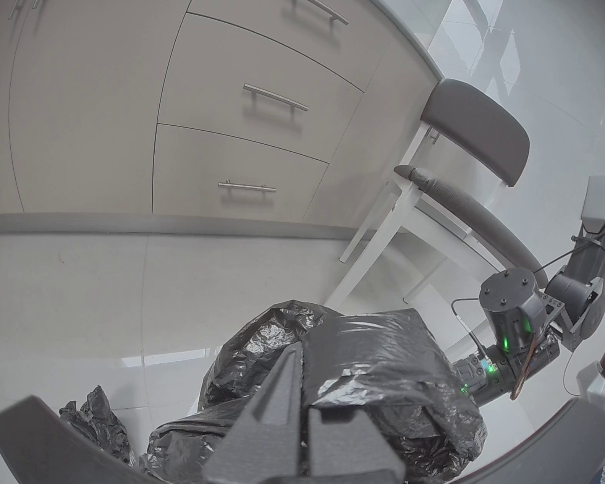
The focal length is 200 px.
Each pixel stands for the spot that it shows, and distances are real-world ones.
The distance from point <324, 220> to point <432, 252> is 743 millimetres.
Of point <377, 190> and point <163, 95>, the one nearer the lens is point <163, 95>.
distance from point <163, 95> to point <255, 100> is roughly 188 millimetres
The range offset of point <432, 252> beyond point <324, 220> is 291 millimetres.
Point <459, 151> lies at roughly 802 millimetres from the camera.
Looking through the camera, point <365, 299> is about 680 millimetres away.
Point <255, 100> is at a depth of 363 millimetres.
